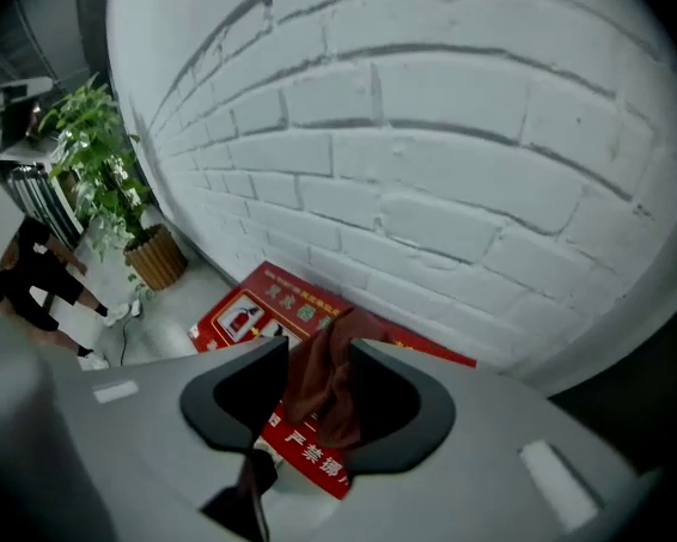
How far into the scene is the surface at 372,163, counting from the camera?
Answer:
Approx. 6.1 inches
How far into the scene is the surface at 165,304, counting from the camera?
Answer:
Approx. 36.8 inches
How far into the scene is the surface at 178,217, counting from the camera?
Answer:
Approx. 41.0 inches
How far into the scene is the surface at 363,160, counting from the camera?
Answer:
Approx. 6.2 inches
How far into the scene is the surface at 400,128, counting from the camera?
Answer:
Approx. 4.8 inches
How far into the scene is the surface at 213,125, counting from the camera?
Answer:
Approx. 9.0 inches
